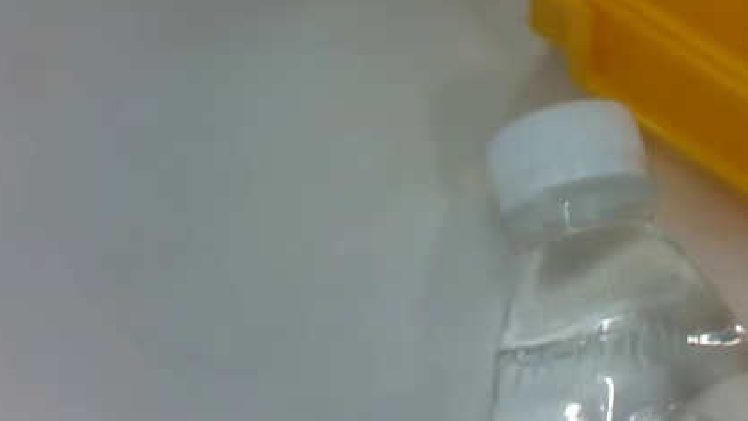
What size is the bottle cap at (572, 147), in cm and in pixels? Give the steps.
True size ≈ 3.2 cm
Edge pixels: (490, 169), (638, 130)
Apparent size = √((638 − 490)² + (169 − 130)²) = 153 px
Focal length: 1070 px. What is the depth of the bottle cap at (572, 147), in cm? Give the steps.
Depth = focal length × true size / apparent size = 1070 × 3.2 / 153 = 22.4 cm
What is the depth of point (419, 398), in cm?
24.0
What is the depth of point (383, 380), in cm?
24.1
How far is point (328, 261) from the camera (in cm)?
24.9
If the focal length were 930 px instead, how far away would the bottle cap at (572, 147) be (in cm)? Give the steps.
Depth = focal length × true size / apparent size = 930 × 3.2 / 153 = 19.5 cm
